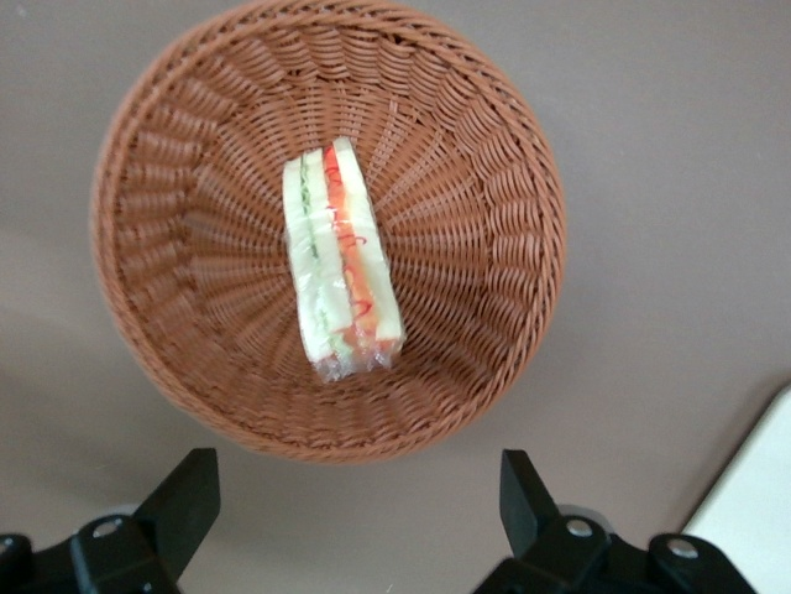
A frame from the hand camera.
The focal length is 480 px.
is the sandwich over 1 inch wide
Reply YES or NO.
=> YES
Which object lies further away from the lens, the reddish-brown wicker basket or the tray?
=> the tray
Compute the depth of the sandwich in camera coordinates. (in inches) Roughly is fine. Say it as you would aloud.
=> ten inches
